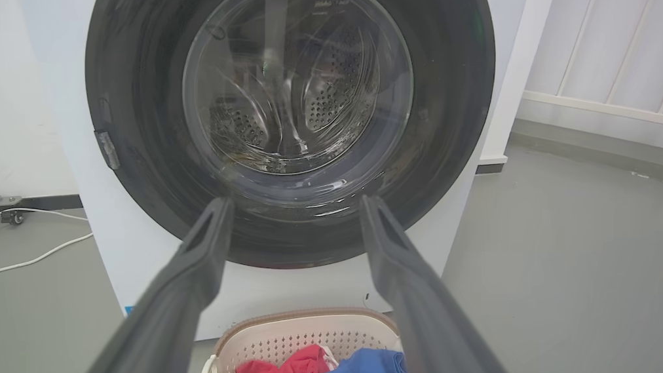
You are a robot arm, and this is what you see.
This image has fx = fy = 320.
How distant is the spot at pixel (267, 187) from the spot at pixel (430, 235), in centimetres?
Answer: roughly 31.1 cm
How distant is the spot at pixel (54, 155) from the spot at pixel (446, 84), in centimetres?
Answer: roughly 110.0 cm
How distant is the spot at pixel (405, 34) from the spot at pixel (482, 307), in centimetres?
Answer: roughly 64.0 cm
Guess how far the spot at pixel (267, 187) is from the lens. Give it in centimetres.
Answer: roughly 49.3 cm
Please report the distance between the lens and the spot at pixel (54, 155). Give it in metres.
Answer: roughly 0.903 m
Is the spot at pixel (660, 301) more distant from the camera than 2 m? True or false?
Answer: false
